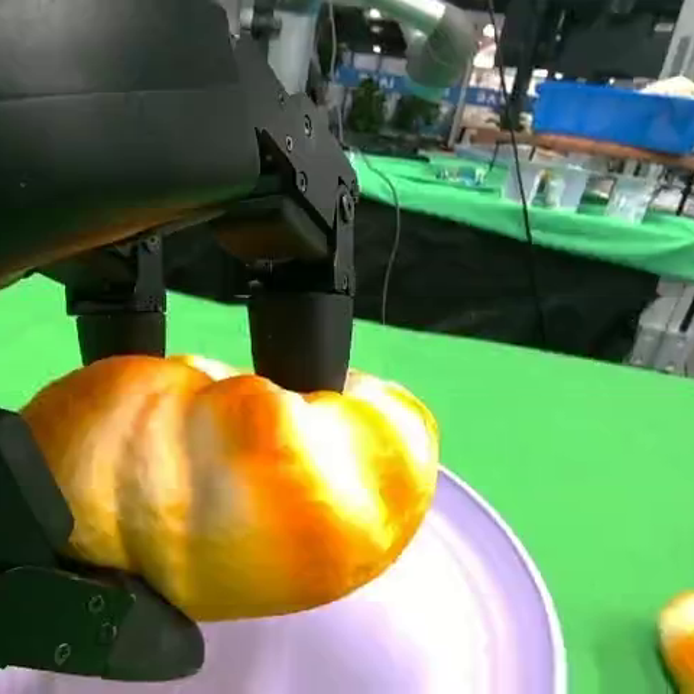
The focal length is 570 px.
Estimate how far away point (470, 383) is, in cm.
41.2
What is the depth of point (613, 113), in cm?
80.6
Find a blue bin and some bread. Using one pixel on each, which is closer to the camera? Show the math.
Blue bin: pixel (607, 114), depth ≈ 81.1 cm
Bread: pixel (258, 499), depth ≈ 10.0 cm
Compare the depths: 10.0 < 81.1
Answer: bread
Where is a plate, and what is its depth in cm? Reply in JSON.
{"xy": [457, 620], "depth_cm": 20.0}
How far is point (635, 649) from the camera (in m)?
0.204
